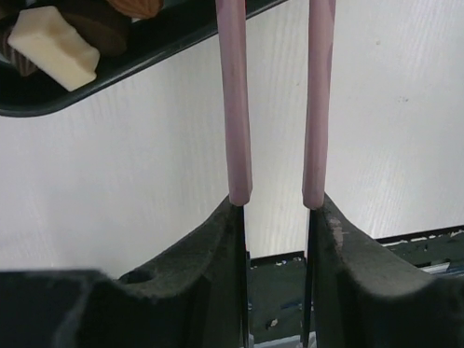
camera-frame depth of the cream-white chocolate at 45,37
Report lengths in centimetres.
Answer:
Estimated at 16.9 cm.
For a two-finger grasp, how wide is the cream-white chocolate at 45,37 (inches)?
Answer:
About 0.9 in, judging by the image.
